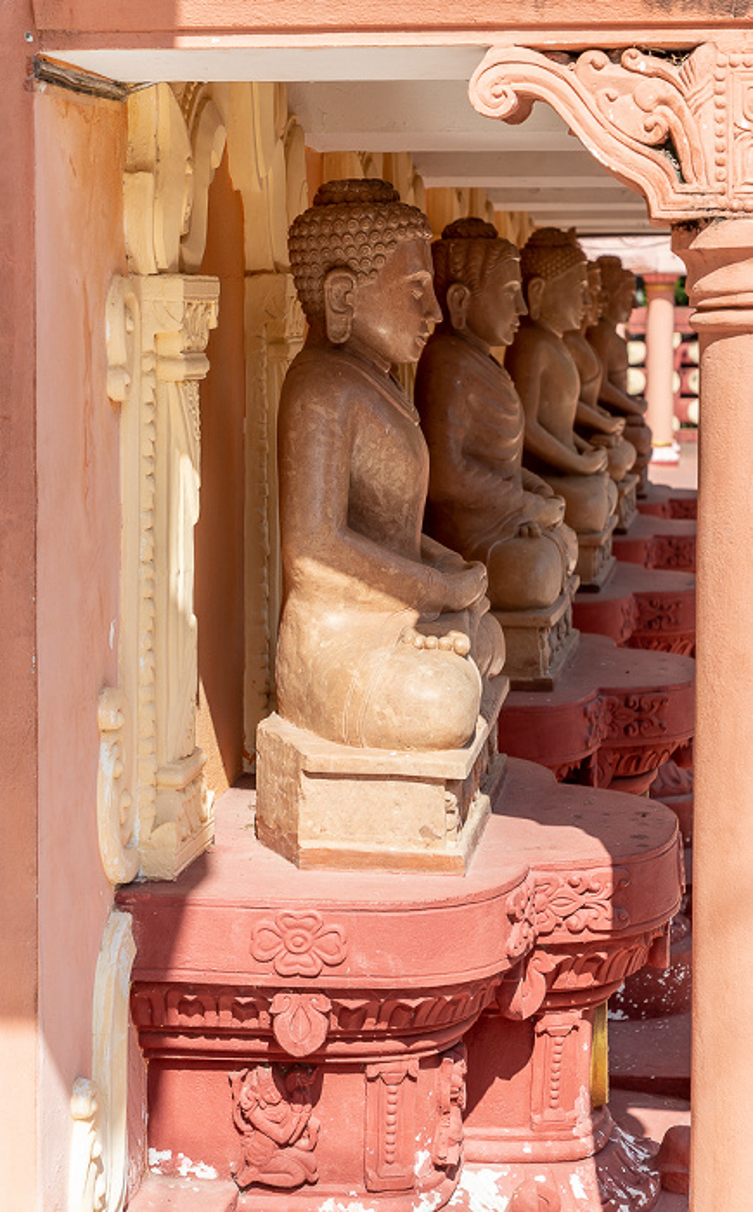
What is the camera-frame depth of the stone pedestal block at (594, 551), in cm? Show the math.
Edge pixels: (616, 513), (583, 588)
True size across the view: about 42.8 cm
Apparent size = sqrt((616 - 583)^2 + (588 - 513)^2) = 82 px
Focal length: about 1920 px
Depth = focal length * true size / apparent size = 1920 * 42.8 / 82 = 1002.1 cm
